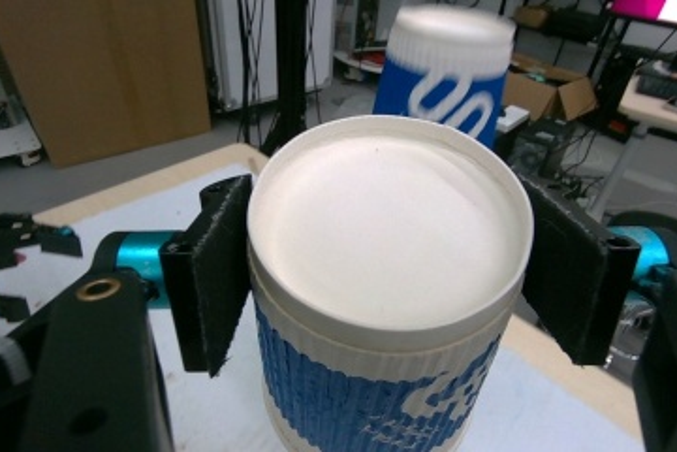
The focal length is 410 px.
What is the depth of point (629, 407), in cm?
44.0
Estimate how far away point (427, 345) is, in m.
0.071
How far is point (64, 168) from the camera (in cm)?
179.4
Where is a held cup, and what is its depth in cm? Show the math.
Pixel: (386, 283)
Endpoints: (252, 283), (521, 283)
Apparent size = 521 - 252 = 269 px
Physical size ~ 5.1 cm
Distance = focal length * physical size / apparent size = 410 * 5.1 / 269 = 7.8 cm
